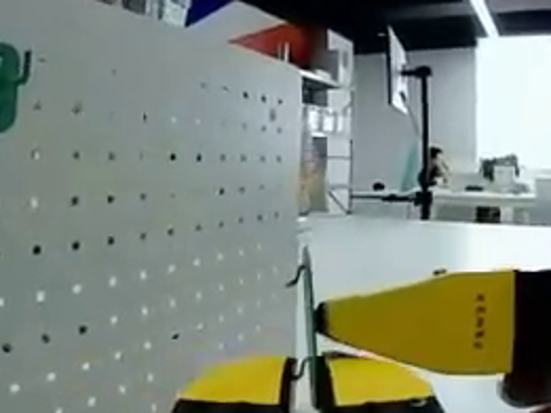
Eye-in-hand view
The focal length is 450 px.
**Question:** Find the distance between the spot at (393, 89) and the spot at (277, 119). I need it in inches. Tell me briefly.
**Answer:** About 65 inches apart.

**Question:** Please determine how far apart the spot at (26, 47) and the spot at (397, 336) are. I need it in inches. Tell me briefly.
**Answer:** Estimated: 8 inches.

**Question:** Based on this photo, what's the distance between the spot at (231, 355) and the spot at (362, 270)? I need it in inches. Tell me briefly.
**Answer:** roughly 31 inches

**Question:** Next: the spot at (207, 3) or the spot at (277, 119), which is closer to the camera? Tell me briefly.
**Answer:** the spot at (277, 119)

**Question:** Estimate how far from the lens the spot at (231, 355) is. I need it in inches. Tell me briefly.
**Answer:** Its depth is about 15 inches.

